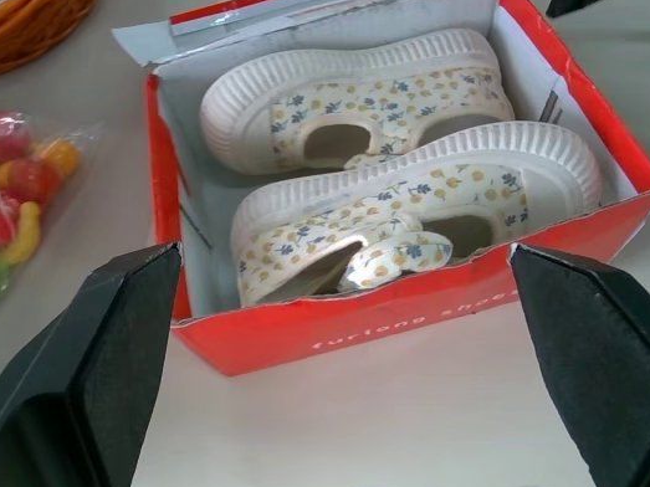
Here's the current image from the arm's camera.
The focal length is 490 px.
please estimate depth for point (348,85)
23.9 cm
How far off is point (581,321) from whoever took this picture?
8.0 cm
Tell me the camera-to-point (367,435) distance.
21.7 cm
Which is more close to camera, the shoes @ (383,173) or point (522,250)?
point (522,250)
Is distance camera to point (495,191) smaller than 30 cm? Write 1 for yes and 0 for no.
1
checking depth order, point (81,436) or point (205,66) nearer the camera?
point (81,436)
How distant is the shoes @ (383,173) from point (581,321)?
13.5 cm
